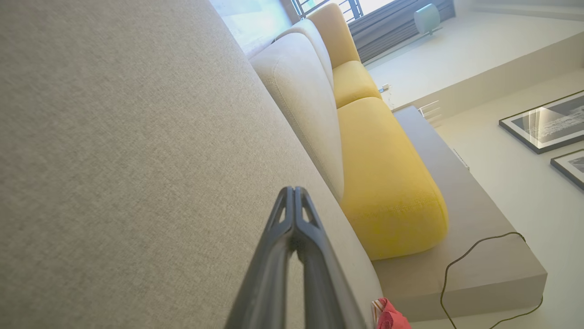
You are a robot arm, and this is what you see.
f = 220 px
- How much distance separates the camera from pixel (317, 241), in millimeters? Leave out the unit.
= 72
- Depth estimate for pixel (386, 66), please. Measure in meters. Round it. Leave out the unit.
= 2.80
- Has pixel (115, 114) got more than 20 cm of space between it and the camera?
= Nope.
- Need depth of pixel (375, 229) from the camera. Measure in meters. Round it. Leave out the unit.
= 0.85
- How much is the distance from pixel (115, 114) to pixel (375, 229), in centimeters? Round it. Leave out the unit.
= 87
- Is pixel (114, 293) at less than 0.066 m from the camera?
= Nope.
